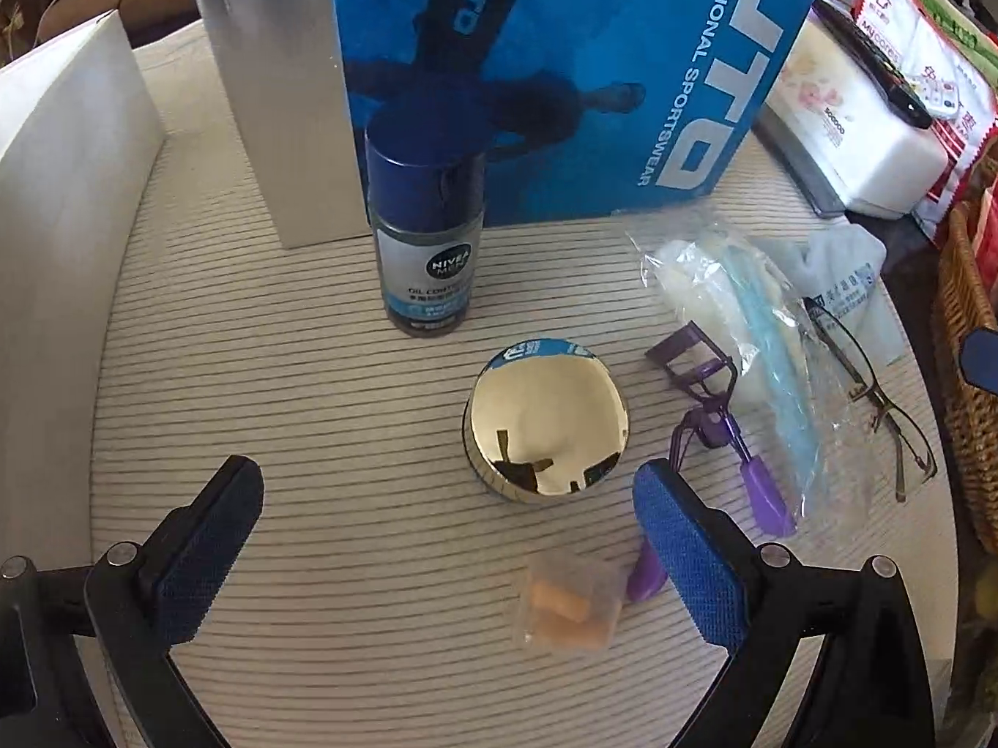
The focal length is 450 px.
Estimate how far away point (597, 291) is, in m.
0.195
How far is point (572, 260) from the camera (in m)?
0.203
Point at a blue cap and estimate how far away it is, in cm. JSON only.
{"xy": [427, 142], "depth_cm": 11.0}
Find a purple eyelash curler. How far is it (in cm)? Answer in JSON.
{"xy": [708, 419], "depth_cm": 15.1}
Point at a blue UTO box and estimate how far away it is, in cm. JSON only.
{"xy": [619, 3], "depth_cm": 11.2}
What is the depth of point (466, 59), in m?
0.129
